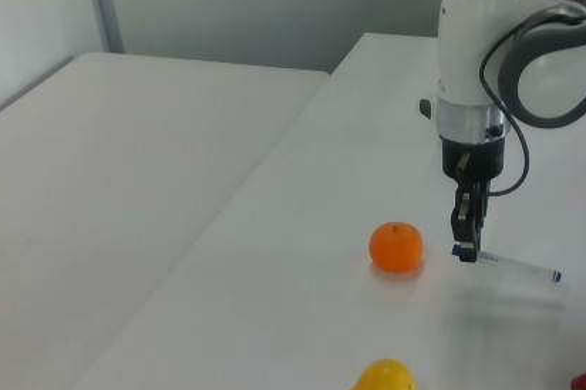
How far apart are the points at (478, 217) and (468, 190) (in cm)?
5.0
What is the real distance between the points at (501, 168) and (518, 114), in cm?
15.1
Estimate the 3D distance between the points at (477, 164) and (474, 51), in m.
0.14
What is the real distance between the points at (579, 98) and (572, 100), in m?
0.007
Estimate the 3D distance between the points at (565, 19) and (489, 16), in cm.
7.9
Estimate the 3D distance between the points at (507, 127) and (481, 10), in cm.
14.8
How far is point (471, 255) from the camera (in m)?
1.12
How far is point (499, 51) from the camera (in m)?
0.95
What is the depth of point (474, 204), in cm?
105.9
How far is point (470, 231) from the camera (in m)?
1.06
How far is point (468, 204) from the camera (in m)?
1.05
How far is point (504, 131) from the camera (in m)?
1.01
